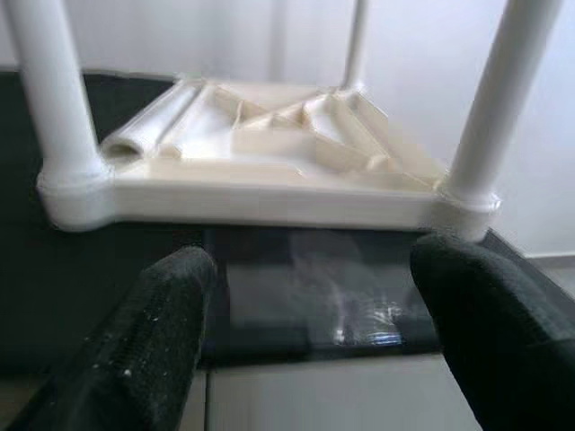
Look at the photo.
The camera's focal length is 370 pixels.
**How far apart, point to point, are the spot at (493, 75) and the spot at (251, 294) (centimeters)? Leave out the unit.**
23.2

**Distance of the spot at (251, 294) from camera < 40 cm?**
Yep.

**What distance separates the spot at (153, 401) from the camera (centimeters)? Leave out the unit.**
6.1

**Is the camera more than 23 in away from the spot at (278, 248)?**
Nope.

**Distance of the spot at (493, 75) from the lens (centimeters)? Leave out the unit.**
25.8

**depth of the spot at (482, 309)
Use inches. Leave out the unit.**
2.7

